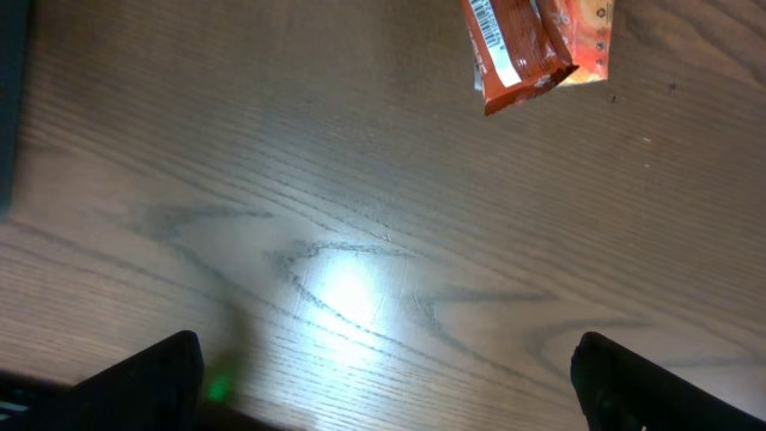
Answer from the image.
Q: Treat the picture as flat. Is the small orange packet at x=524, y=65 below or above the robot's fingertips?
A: The small orange packet at x=524, y=65 appears above the robot's fingertips in the picture.
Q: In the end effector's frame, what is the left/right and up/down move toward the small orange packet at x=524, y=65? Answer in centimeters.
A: Move the gripper 7.3 cm to the right and 5.4 cm up.
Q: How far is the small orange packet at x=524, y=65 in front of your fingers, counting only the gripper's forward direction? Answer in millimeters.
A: The small orange packet at x=524, y=65: 144 mm.
